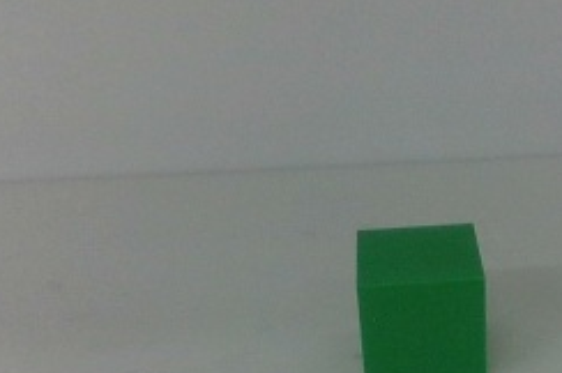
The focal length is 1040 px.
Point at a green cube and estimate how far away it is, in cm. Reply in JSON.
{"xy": [422, 279], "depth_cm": 40.3}
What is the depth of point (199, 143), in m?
0.64
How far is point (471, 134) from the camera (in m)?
0.64
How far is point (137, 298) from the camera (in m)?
0.51
